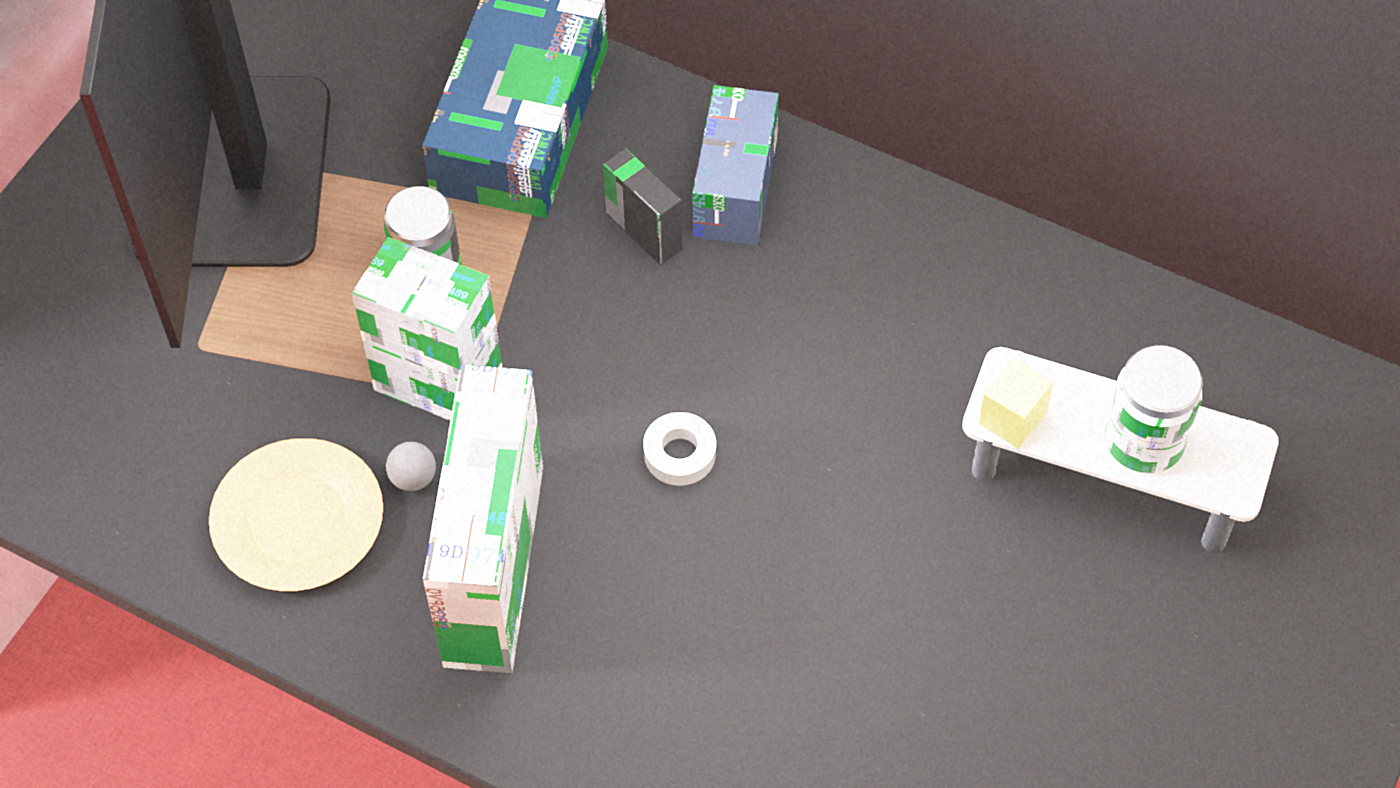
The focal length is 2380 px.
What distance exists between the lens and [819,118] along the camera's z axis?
8.458 feet

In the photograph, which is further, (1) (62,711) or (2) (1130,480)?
(1) (62,711)

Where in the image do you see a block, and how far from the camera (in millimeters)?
[1015,402], 1984 millimeters

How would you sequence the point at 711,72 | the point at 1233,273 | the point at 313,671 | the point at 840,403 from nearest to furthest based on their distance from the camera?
the point at 313,671 → the point at 840,403 → the point at 1233,273 → the point at 711,72

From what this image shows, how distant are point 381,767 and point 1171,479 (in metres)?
1.099

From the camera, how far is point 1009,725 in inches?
77.38

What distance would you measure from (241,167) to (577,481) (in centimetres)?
44.5

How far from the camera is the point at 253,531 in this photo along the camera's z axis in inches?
81.03

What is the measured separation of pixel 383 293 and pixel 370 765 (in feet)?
2.907

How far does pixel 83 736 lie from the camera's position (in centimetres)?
273.8

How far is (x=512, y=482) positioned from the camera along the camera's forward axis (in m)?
1.899

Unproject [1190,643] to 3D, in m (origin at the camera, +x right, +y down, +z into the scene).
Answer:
(0.412, 0.210, 2.003)

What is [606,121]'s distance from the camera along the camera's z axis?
2.293 m

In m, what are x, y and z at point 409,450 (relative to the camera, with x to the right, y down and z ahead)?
(-0.251, 0.049, 2.055)

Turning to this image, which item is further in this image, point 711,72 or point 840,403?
point 711,72

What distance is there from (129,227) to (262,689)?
1024 millimetres

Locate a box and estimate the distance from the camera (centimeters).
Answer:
[516,102], 220.8 centimeters

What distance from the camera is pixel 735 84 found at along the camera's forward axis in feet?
8.545

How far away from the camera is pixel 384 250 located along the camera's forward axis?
2023mm
